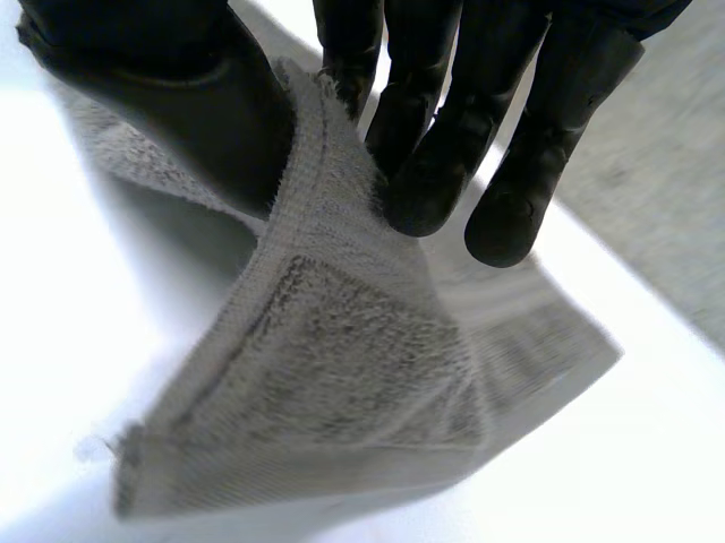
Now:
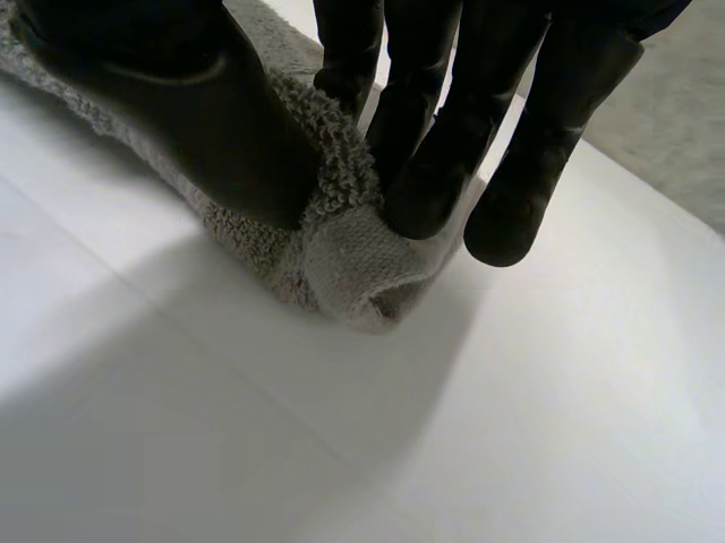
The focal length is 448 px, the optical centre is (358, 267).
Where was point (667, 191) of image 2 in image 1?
out of view
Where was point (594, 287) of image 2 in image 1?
out of view
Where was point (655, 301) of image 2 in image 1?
out of view
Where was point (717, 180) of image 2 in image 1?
out of view
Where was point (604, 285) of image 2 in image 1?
out of view
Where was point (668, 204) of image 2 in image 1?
out of view
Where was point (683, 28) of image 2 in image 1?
out of view
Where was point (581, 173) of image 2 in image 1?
[711, 394]
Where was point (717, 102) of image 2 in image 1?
out of view
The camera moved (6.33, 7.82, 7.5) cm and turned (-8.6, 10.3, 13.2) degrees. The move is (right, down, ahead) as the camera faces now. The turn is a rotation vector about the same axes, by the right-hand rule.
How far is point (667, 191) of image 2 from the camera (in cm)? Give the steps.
Same point in image 1: out of view, so can't triangulate
Depth ~ 52.2 cm
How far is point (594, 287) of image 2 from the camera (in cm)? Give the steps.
Same point in image 1: out of view, so can't triangulate
Depth ~ 32.1 cm
